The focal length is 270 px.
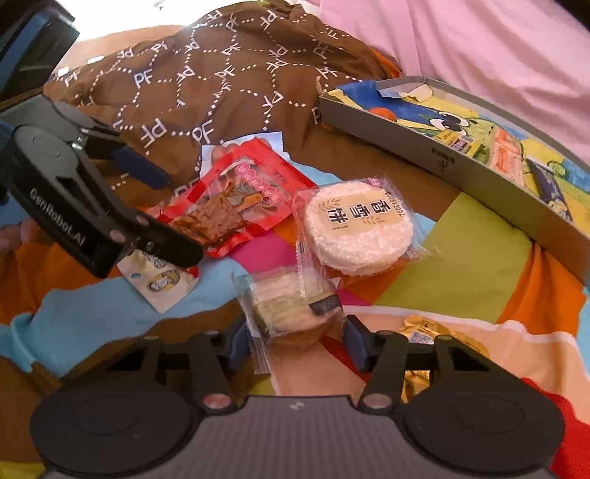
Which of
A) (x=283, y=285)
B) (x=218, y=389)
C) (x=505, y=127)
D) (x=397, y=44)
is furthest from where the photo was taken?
(x=397, y=44)

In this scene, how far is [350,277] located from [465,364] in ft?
0.323

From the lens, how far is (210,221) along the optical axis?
201mm

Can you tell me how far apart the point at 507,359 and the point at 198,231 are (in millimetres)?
232

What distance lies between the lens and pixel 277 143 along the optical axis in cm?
27.8

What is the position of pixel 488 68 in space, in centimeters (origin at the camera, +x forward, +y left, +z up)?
(26.8, -29.5, 29.0)

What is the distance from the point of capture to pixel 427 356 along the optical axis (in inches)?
3.28

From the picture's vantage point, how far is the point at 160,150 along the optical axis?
256 mm

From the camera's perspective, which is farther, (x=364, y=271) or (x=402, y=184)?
(x=402, y=184)

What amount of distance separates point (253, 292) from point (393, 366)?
0.082m

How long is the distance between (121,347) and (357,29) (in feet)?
1.989

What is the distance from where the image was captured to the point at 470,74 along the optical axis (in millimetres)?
300

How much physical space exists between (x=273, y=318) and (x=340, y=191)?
10.6 cm

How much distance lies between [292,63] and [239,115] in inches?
4.72

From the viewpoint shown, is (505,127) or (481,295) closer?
(481,295)

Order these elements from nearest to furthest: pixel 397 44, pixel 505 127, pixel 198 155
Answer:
1. pixel 198 155
2. pixel 505 127
3. pixel 397 44

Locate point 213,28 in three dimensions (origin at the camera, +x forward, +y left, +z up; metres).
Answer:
(0.332, 0.145, 0.392)

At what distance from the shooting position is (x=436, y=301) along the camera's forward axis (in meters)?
0.161

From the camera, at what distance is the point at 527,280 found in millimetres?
143

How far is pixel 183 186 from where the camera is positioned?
25.4 cm

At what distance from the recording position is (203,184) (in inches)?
8.31

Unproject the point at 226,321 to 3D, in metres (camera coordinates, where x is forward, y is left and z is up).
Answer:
(0.159, 0.043, -0.040)

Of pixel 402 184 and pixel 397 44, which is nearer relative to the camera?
pixel 402 184
